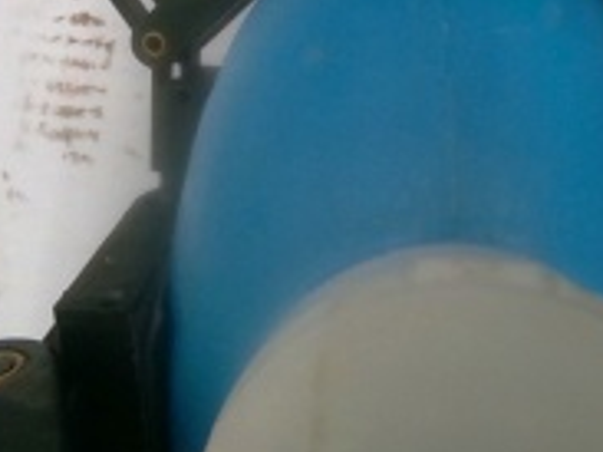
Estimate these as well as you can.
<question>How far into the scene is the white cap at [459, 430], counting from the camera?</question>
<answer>53 mm</answer>
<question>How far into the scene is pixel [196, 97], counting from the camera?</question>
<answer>151 mm</answer>
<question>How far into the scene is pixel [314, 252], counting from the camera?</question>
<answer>68 mm</answer>
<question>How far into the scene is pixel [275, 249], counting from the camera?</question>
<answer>70 mm</answer>
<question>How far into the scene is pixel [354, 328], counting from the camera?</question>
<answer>57 mm</answer>
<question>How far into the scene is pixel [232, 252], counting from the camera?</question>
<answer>73 mm</answer>
